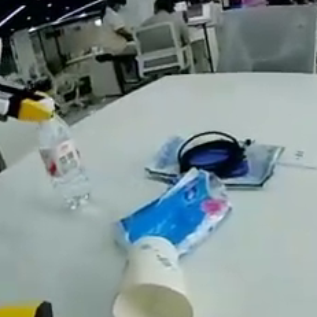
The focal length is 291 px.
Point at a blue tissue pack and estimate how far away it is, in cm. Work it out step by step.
Pixel: (178, 212)
Opposite edges: (160, 196), (194, 245)
Span in the image = √((194 − 160)² + (245 − 196)²) = 60 px
Physical span ≈ 7.4 cm
Distance from the camera = focal length × physical span ÷ span in the image = 291 × 7.4 ÷ 60 = 35.9 cm
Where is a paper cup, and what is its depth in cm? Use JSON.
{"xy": [153, 291], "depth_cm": 22.2}
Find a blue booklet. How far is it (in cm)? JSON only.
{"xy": [256, 163], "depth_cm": 45.0}
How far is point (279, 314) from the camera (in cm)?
24.7
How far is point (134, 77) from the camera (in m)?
3.89
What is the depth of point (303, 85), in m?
0.82
